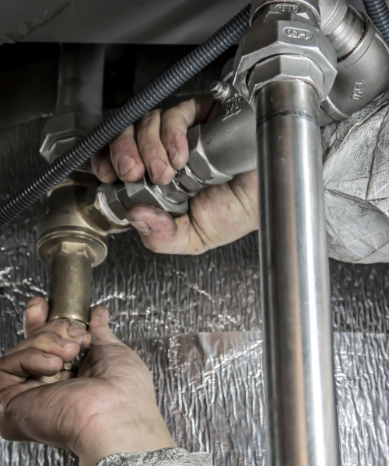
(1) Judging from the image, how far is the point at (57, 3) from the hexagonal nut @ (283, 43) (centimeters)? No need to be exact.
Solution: 37 centimeters
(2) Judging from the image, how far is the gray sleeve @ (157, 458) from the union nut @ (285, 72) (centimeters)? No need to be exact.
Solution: 39 centimeters
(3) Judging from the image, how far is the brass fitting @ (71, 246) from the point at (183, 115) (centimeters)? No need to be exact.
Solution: 22 centimeters
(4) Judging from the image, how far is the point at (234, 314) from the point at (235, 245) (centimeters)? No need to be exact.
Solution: 10 centimeters
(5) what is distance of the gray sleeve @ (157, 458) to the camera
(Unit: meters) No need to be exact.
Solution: 0.72 meters
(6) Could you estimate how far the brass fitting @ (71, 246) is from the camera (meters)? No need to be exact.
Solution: 0.94 meters
